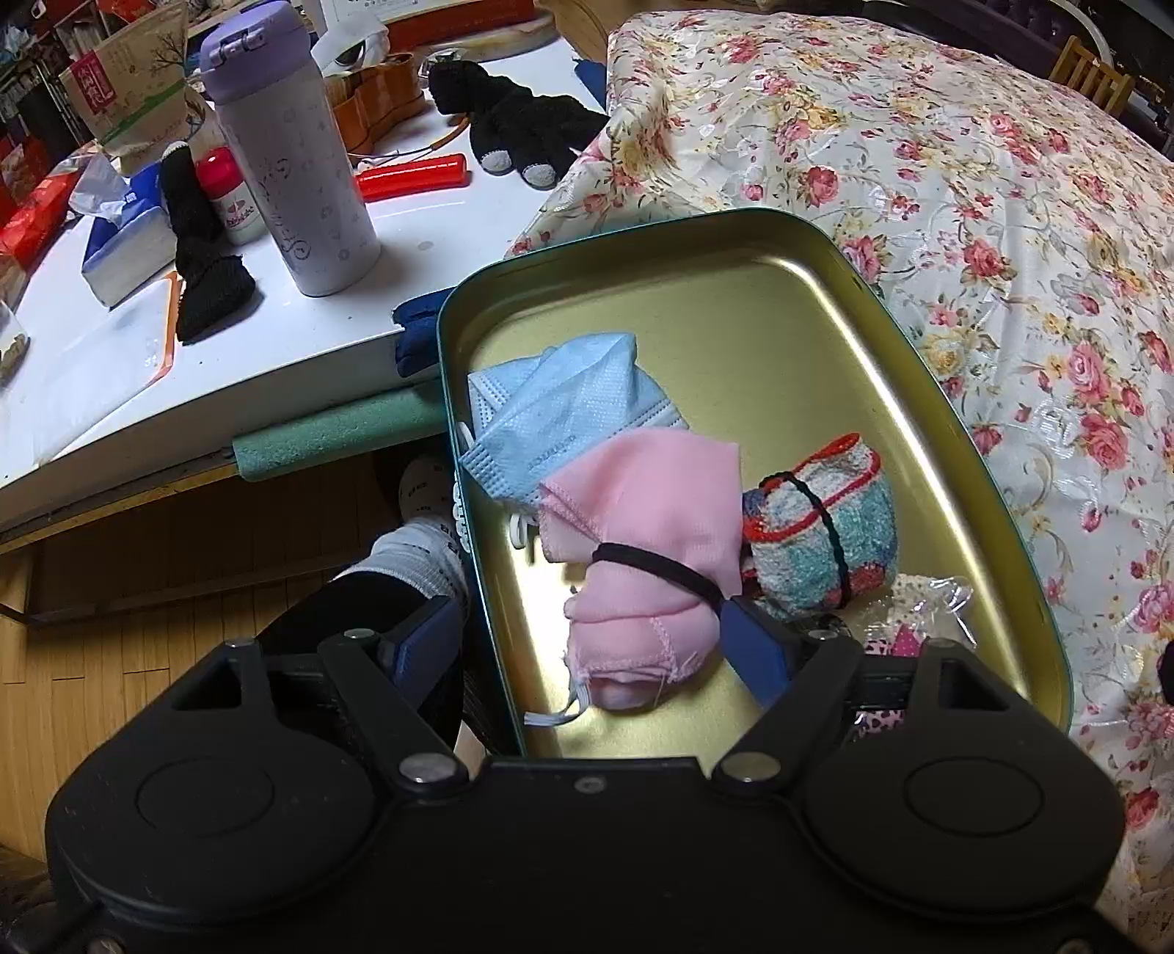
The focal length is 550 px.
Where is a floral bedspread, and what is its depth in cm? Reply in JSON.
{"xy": [1009, 220], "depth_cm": 20.3}
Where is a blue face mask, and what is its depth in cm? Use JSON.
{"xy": [548, 409], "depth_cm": 19.6}
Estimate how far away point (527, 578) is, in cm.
20.3
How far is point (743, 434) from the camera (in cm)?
23.0
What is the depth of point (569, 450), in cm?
19.3
